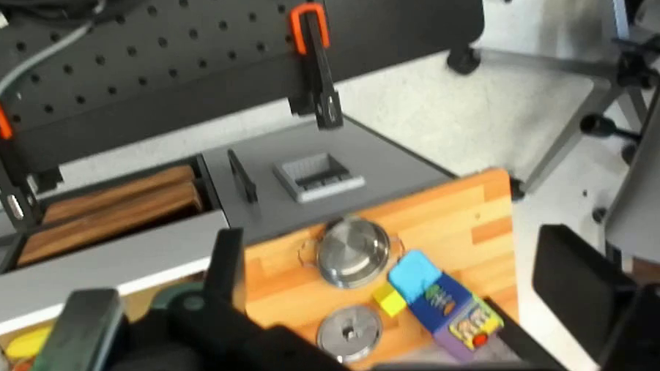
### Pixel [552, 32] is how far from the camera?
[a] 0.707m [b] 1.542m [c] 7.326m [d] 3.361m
b

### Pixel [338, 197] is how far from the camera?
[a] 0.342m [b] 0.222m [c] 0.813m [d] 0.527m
c

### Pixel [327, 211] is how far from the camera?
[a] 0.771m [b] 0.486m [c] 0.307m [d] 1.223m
a

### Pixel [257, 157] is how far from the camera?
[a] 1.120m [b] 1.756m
a

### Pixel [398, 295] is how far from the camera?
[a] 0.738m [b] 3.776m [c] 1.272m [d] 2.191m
a

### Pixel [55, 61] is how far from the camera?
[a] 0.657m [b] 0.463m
b

